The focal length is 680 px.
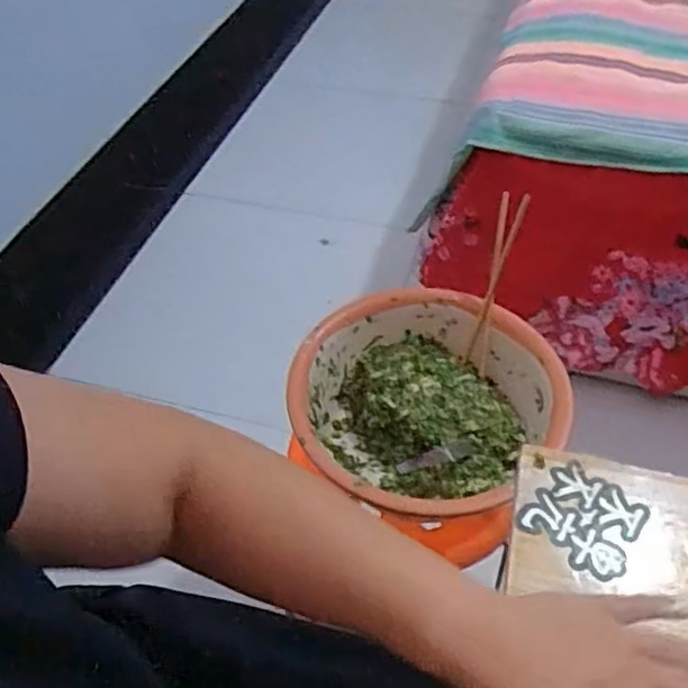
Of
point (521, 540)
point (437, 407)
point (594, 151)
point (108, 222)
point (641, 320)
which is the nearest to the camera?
point (521, 540)

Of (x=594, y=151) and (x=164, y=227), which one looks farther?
(x=164, y=227)

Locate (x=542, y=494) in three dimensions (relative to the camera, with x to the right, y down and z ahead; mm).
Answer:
(146, 110, 496)

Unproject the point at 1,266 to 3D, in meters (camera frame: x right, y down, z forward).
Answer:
(-0.668, -0.150, 1.318)

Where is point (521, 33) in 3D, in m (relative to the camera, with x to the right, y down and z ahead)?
(0.287, -0.504, 1.096)

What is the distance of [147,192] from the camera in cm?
153.5

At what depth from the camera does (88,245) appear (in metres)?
1.421

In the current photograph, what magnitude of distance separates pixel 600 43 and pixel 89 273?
3.404 ft

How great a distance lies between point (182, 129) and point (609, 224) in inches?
42.95

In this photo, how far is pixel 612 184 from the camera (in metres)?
0.933

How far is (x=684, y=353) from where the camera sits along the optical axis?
41.86 inches

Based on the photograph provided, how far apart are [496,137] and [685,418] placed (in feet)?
2.160

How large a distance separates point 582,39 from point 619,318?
0.435 meters

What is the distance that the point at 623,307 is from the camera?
1.061m

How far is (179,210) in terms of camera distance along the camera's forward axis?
1.574 meters

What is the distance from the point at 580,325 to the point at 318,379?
550 mm

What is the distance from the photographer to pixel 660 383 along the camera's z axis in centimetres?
113.1

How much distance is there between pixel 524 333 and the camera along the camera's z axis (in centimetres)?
77.2

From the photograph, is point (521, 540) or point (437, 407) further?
point (437, 407)

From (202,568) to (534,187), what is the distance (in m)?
0.754

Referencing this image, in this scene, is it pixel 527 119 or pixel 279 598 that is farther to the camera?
pixel 527 119

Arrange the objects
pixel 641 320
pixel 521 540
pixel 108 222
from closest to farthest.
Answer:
pixel 521 540 < pixel 641 320 < pixel 108 222

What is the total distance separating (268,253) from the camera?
1560 millimetres
